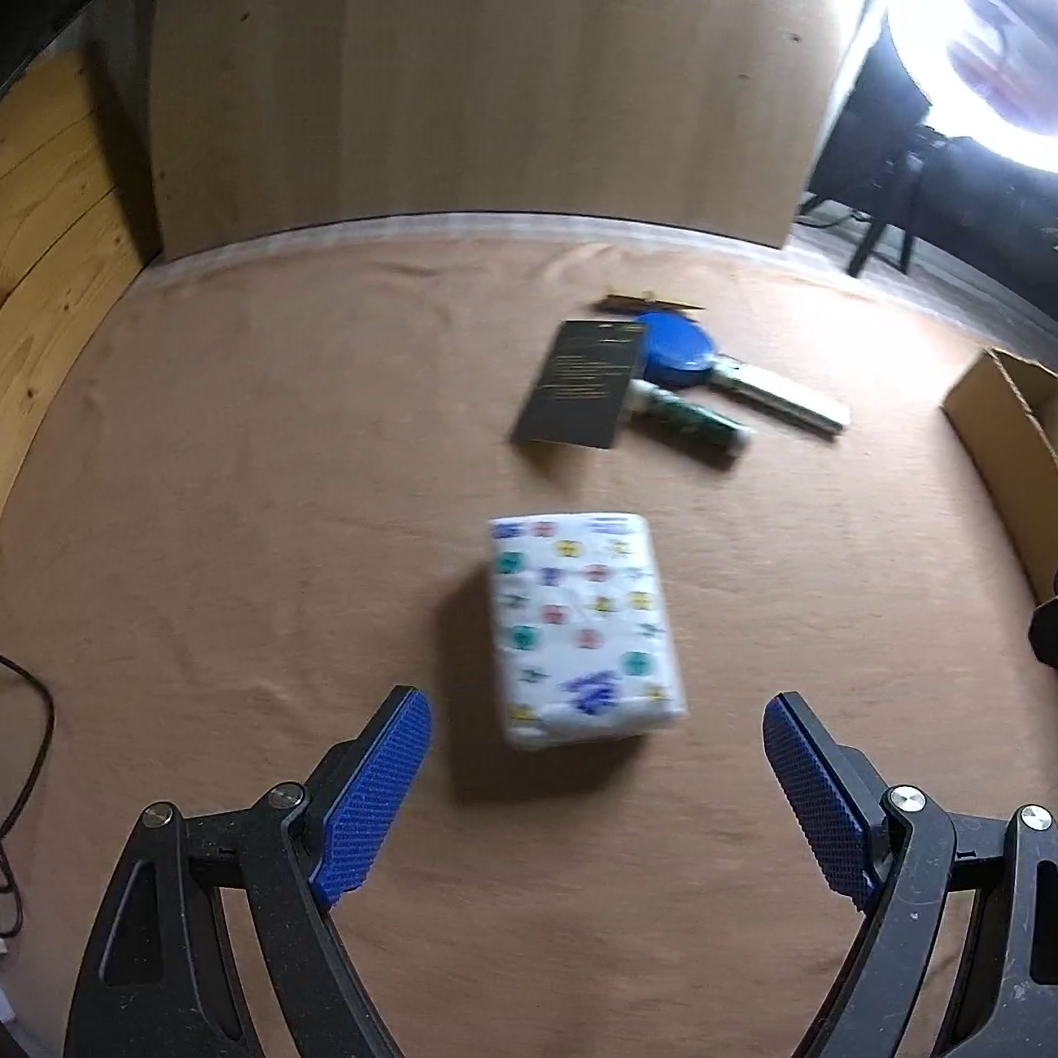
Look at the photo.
Question: In pixel coordinates with the origin at the top-left and y increasing downward, which has the smaller y value: the white printed pack or the blue round lid?
Answer: the blue round lid

Question: If the blue round lid gets picked up only if it is not farther from the camera than the white printed pack, does the blue round lid get picked up?
Answer: no

Question: Would the cloth @ column 270, row 489 have to move rightward in the picture to reach its centre?
Answer: yes

Question: Suppose the image is a map with north at the top. Is the white printed pack north of the blue round lid?
Answer: no

